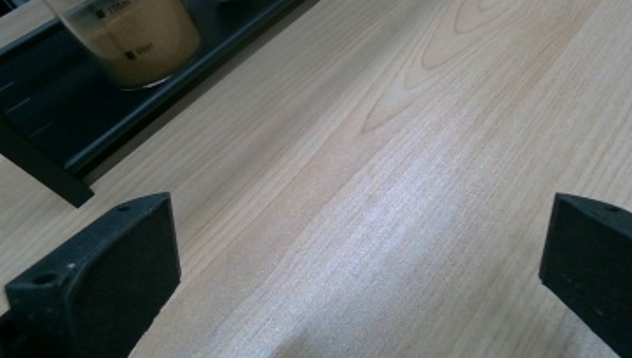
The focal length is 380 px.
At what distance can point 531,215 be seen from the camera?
6.38 inches

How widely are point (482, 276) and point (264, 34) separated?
10.60 inches

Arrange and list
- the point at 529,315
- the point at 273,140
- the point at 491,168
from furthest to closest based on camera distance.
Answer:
the point at 273,140
the point at 491,168
the point at 529,315

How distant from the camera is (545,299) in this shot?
138mm

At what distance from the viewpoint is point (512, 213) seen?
16.4 centimetres

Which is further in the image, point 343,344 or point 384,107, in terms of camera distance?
point 384,107

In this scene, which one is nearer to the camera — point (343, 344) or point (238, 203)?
point (343, 344)

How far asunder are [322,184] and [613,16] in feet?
0.68

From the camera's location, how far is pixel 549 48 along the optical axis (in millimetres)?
225

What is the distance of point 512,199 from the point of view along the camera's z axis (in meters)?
0.17

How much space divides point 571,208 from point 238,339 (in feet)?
0.44

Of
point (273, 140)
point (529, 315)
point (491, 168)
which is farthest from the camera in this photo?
point (273, 140)

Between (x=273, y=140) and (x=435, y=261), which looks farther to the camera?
(x=273, y=140)

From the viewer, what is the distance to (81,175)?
0.25 meters

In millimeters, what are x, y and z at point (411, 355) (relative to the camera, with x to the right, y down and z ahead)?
(35, 65, 138)

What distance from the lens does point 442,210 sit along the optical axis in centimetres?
17.5

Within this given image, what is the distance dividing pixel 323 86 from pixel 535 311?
0.18 metres

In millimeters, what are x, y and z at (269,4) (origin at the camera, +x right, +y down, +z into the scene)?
(-38, -143, 312)

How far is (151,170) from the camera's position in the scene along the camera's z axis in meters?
0.25

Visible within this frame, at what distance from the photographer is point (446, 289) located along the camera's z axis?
0.494ft

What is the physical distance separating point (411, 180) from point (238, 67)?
181 millimetres

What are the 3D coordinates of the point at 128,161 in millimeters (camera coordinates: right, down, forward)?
(-130, -12, 263)

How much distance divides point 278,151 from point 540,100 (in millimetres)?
148
